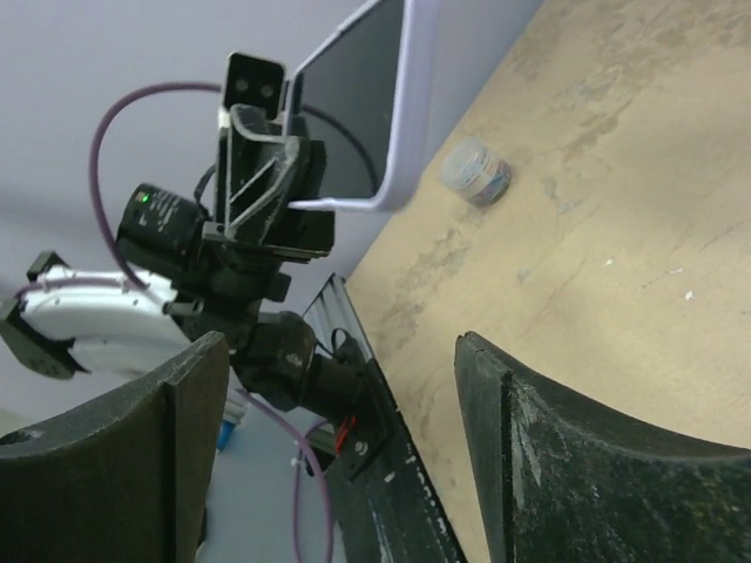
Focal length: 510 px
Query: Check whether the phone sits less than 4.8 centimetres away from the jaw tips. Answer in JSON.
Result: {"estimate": false}
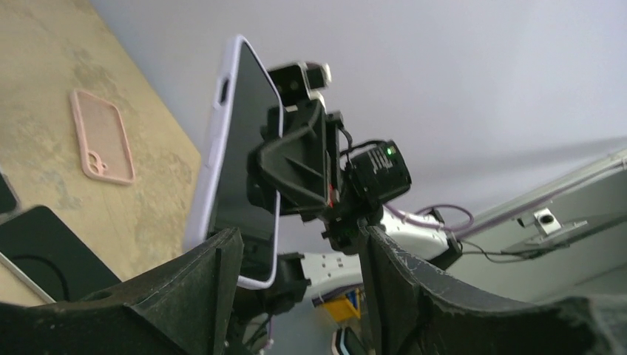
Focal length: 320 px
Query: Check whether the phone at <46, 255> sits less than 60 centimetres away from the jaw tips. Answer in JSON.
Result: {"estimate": true}
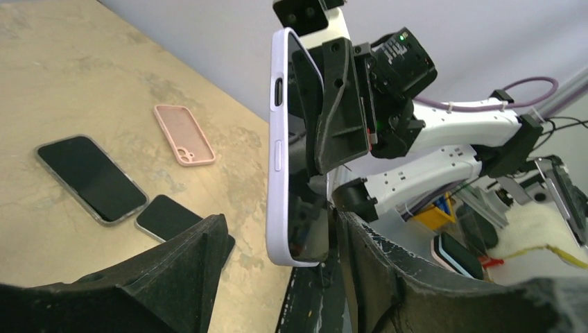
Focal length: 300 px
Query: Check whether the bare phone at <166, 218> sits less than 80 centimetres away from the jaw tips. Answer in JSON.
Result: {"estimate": true}
